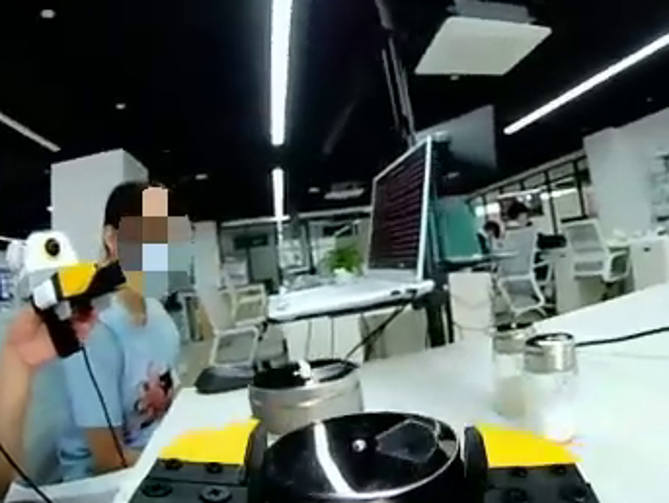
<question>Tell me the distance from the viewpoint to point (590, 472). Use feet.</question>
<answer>0.7 ft</answer>
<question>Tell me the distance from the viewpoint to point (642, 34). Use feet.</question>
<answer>9.5 ft</answer>
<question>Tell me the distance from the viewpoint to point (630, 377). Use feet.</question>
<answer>1.2 ft</answer>
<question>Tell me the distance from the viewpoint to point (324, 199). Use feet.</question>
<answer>19.4 ft</answer>
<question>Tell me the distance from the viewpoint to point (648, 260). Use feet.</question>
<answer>8.6 ft</answer>
